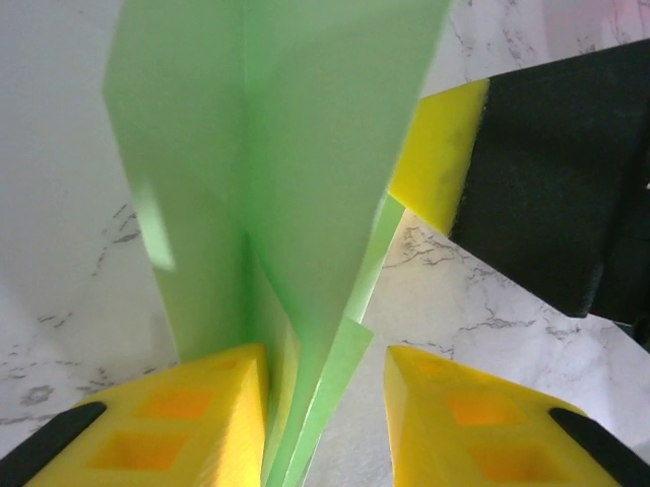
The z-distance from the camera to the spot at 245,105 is 10.4 cm.
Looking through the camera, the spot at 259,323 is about 10.9 cm away.
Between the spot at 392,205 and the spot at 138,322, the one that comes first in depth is the spot at 138,322.
